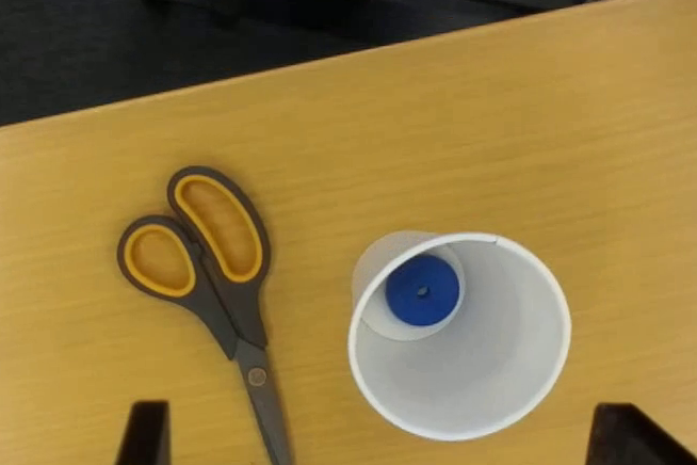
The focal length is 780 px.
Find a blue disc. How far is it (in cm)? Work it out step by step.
Position in the image: (423, 282)
Edge pixels: (395, 315), (452, 266)
Apparent span = √((452 − 395)² + (315 − 266)²) = 75 px
True span ≈ 3.9 cm
Distance from the camera = focal length × true span ÷ apparent span = 780 × 3.9 ÷ 75 = 40.6 cm
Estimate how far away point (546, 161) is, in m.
0.404
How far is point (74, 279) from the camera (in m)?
0.428
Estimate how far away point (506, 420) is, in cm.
31.7
